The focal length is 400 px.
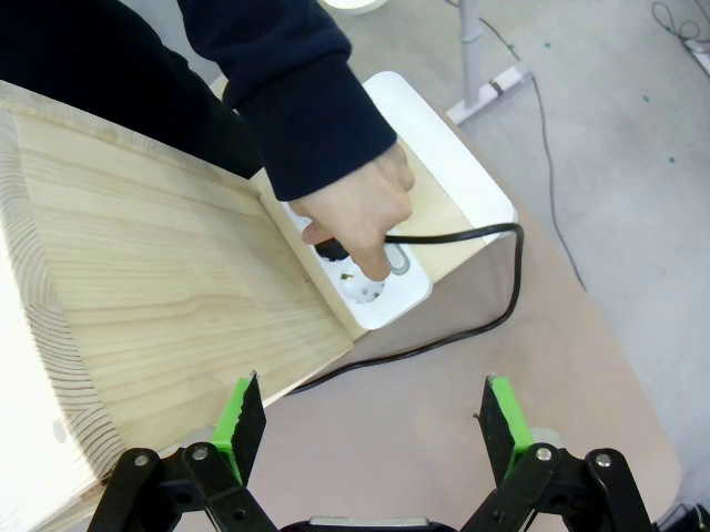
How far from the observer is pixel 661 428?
32.6 cm

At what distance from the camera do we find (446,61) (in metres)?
1.36

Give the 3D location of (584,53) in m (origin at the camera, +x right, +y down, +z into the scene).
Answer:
(0.865, -0.837, 1.176)

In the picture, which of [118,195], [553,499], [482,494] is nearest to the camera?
[553,499]

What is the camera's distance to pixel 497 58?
1.27 metres

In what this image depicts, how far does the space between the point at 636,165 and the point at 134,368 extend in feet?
4.96

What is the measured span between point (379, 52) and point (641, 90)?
1.04m

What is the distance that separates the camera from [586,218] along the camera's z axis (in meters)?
1.18

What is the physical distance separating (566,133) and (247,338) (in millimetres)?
1364

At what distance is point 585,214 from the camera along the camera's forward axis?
3.865ft

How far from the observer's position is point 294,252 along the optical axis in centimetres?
38.4

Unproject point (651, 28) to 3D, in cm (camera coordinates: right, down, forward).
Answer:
(121.3, -101.0, 107.7)

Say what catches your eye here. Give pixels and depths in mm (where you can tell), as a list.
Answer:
- cable (501, 319)
- black plug (331, 249)
- dark sleeve (283, 100): 208 mm

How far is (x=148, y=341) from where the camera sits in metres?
0.15

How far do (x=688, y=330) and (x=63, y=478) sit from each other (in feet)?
5.21

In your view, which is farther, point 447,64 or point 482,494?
point 447,64

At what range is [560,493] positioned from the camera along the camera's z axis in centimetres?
8.0

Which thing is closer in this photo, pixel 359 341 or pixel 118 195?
pixel 118 195
